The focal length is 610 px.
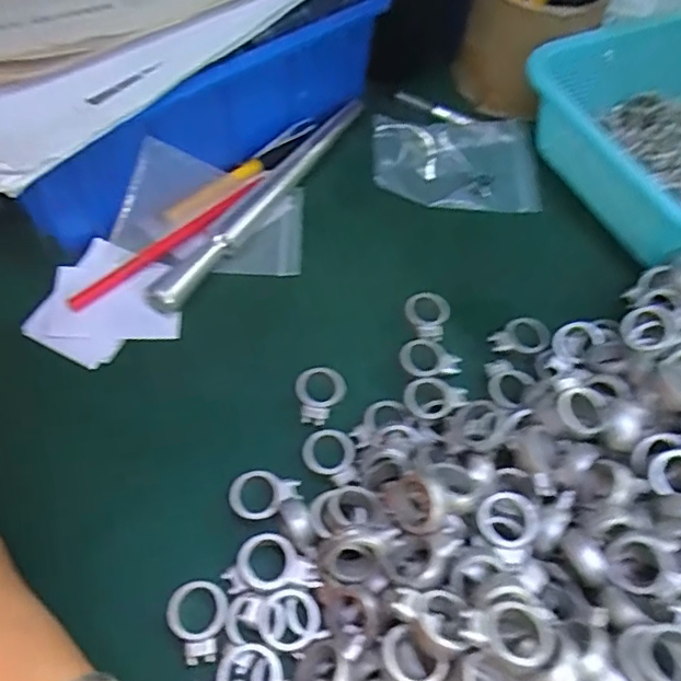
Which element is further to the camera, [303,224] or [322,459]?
[303,224]

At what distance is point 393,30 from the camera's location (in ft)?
1.480

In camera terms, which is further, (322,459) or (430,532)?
(322,459)

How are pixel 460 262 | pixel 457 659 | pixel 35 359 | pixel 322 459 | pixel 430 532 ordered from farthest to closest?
pixel 460 262, pixel 35 359, pixel 322 459, pixel 430 532, pixel 457 659

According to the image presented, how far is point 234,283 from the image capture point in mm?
406

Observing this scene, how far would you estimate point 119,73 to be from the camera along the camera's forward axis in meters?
0.363

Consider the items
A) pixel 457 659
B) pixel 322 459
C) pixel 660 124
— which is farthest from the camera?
pixel 660 124

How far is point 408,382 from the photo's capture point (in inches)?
13.61

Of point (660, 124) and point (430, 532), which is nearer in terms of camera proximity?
point (430, 532)

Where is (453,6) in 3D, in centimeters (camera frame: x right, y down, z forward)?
(8.8, -25.9, 47.3)

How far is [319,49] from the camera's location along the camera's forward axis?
1.415 ft

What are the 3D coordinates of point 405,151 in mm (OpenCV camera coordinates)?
(48, -138, 445)

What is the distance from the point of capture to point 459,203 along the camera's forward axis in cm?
44.6

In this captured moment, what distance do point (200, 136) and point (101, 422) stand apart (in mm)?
203

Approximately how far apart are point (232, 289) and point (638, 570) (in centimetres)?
28.1

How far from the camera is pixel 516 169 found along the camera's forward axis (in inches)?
17.64

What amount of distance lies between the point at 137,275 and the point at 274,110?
168 mm

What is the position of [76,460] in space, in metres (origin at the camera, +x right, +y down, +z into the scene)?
(-0.154, 0.070, 0.355)

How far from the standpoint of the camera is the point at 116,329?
37.5 centimetres

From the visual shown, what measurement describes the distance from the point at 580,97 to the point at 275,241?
0.816 ft

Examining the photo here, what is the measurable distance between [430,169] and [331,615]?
0.313 meters

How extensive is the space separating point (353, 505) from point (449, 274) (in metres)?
0.180

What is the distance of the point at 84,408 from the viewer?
0.363 metres
